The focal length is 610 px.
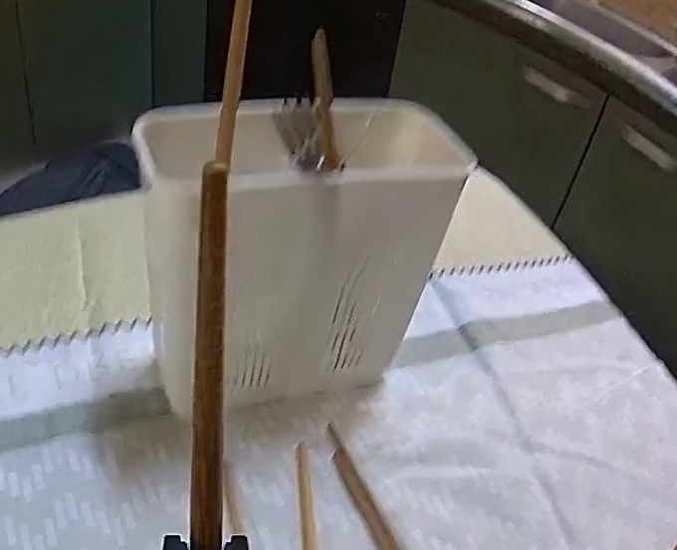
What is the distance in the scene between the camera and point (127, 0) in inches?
61.81

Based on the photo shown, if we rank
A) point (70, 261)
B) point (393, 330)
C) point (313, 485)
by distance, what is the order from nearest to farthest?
point (313, 485), point (393, 330), point (70, 261)

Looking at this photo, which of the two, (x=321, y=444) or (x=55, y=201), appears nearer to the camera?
(x=321, y=444)

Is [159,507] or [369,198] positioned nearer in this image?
[369,198]

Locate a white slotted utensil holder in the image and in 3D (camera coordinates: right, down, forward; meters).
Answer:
(308, 253), at (-0.013, -0.010, 0.269)

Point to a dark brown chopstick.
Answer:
(210, 352)

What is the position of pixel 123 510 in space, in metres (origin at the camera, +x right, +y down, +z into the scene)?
(-0.106, 0.118, 0.277)

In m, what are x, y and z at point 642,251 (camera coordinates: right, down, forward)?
(0.474, -0.059, 0.871)

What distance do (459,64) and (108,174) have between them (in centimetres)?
113.6

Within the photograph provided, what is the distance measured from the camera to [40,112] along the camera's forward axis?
160.1 centimetres

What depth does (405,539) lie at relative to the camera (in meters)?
0.300

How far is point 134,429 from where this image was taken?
12.40 inches

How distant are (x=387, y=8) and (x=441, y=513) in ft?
3.238

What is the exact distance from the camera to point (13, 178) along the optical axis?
65.02 inches

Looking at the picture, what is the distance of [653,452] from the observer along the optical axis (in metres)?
0.385

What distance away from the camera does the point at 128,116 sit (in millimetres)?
1842

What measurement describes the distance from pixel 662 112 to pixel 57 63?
4.884 feet

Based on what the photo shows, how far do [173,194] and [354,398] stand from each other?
0.188m

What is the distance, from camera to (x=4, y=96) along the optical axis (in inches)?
58.30

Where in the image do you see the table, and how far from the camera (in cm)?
(9,531), 25.3 cm
